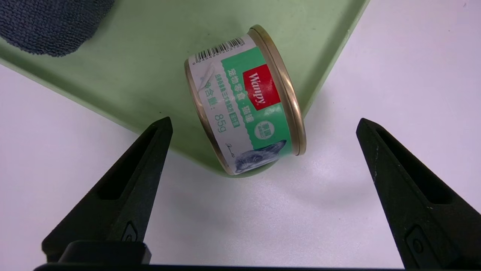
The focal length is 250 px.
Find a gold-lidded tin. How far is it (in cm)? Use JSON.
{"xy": [236, 72], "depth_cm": 9.6}
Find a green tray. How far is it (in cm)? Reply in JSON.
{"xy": [121, 76], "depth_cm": 15.0}
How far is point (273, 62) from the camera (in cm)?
9.5
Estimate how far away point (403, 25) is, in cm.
17.1
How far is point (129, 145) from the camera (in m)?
0.154
